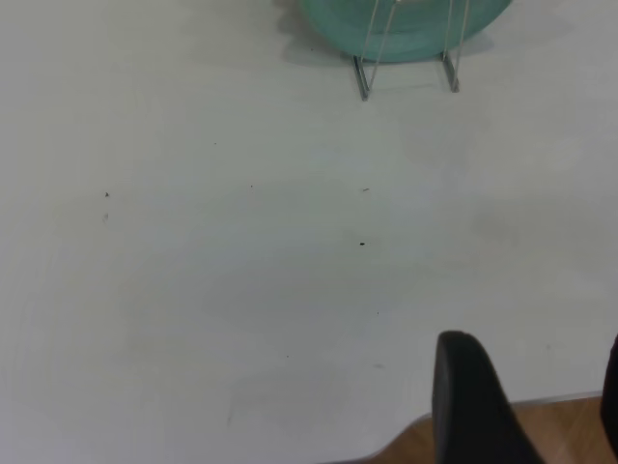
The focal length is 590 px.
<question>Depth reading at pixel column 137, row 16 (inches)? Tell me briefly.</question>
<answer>About 22.7 inches from the camera.</answer>
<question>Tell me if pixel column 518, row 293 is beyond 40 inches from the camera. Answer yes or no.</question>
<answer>no</answer>
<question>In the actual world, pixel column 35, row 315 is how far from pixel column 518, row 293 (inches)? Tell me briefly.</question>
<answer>14.4 inches</answer>
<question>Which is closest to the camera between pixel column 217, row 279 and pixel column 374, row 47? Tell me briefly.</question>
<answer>Looks like pixel column 217, row 279.</answer>
